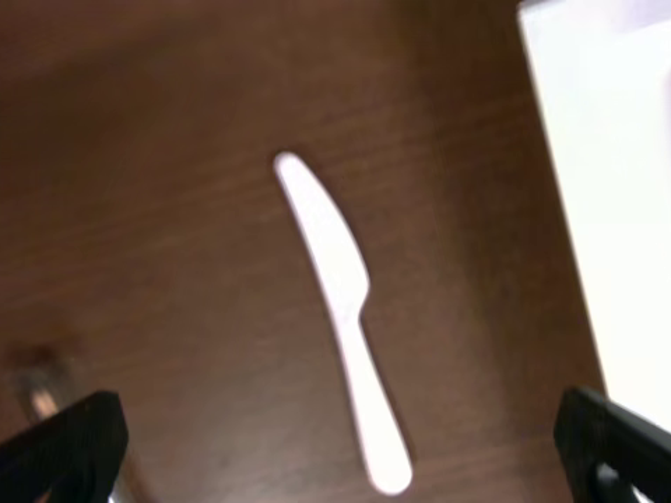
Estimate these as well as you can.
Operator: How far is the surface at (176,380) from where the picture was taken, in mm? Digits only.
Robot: 245
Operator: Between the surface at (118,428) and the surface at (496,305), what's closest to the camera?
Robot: surface at (118,428)
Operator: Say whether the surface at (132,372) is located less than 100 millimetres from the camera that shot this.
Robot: No
